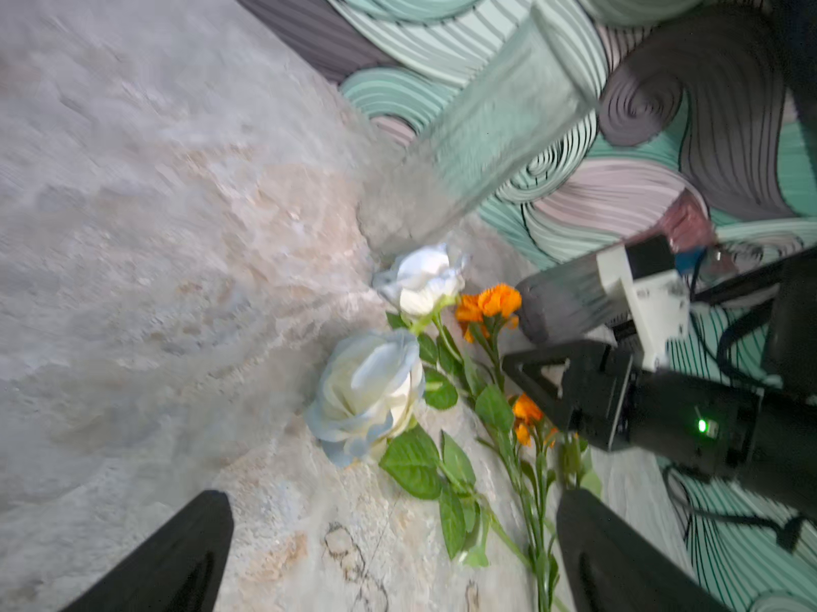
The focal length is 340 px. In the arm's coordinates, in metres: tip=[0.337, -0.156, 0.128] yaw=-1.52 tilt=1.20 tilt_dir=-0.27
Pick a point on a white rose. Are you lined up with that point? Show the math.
White rose: at (370, 387)
Spot straight below the gripper: (238, 535)
Gap right in the image ≈ 0.039 m
Gap up in the image ≈ 0.066 m
Image right, in the arm's axes = (cos(yaw), sin(yaw)) = (cos(-1.52), sin(-1.52)) = (0.051, -0.999)
Image up, in the arm's axes = (-sin(yaw), cos(yaw)) = (0.999, 0.051)
Move = gap right × image right + gap up × image up = 0.039 × (0.051, -0.999) + 0.066 × (0.999, 0.051) = (0.068, -0.036) m
Target = tip + move = (0.337, -0.156) + (0.068, -0.036) = (0.405, -0.192) m
Length of the move = √(0.068² + (-0.036)²) = 0.077 m
Lined up (within 0.02 m)? 0.077 ≥ 0.02, so no
